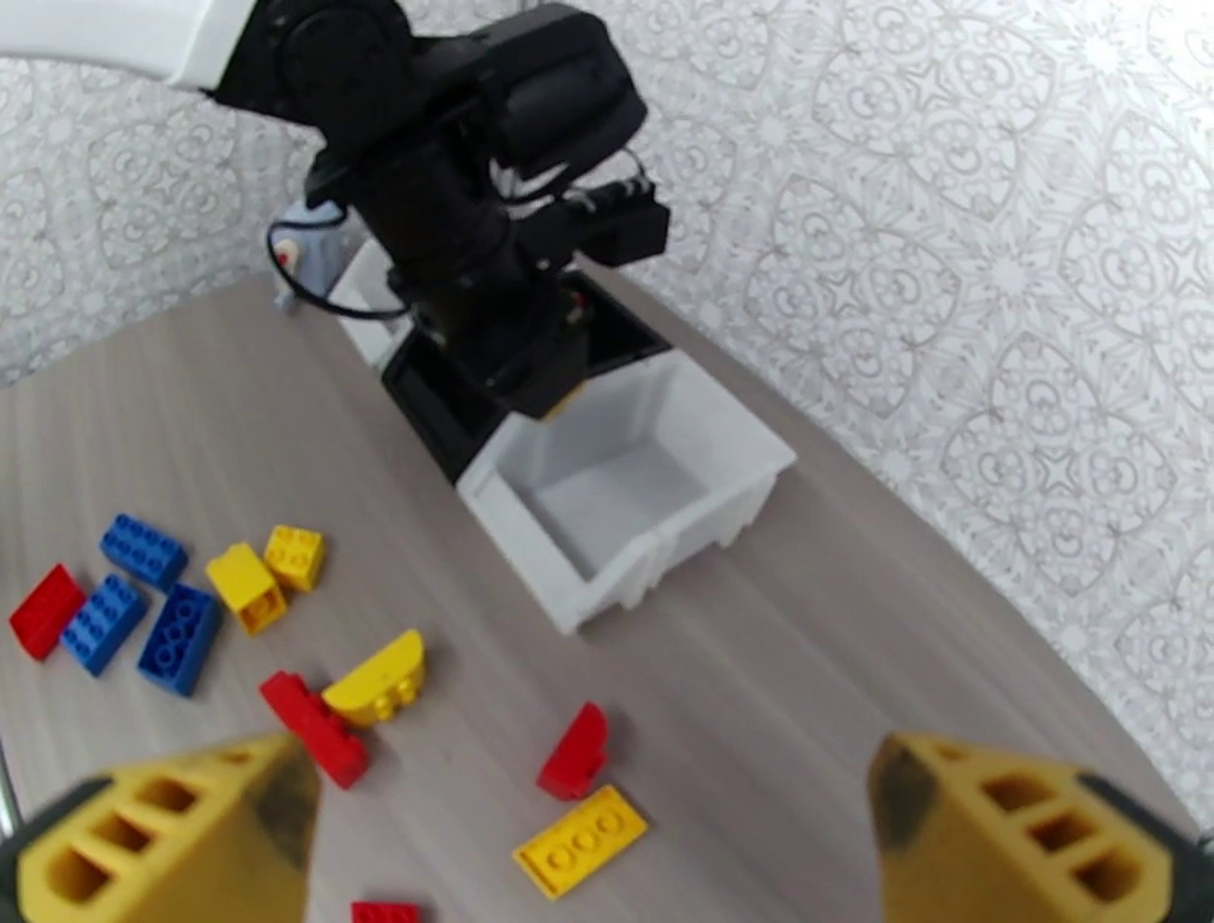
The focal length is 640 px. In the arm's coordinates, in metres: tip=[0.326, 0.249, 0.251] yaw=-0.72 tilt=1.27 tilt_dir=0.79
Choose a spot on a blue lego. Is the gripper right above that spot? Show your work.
Blue lego: at (175, 652)
Spot straight below the gripper: (525, 902)
Offset right in the picture ≈ -0.213 m
Offset up in the picture ≈ 0.102 m
Picture right, in the arm's axes = (cos(yaw), sin(yaw)) = (cos(-0.72), sin(-0.72)) = (0.752, -0.659)
Picture up, in the arm's axes = (-sin(yaw), cos(yaw)) = (0.659, 0.752)
Move = offset right × picture right + offset up × picture up = -0.213 × (0.752, -0.659) + 0.102 × (0.659, 0.752) = (-0.093, 0.217) m
Target = tip + move = (0.326, 0.249) + (-0.093, 0.217) = (0.233, 0.466) m
Distance to move = √((-0.093)² + 0.217²) = 0.236 m
Lined up (within 0.02 m)? 0.236 ≥ 0.02, so no
